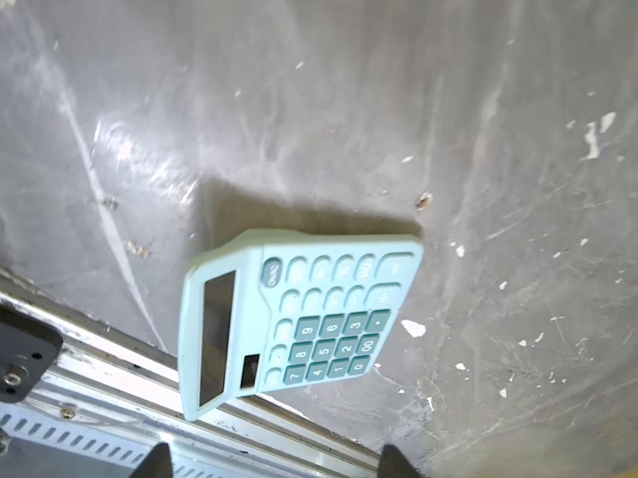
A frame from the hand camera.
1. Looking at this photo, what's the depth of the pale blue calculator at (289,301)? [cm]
19.9 cm
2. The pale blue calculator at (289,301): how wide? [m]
0.147 m
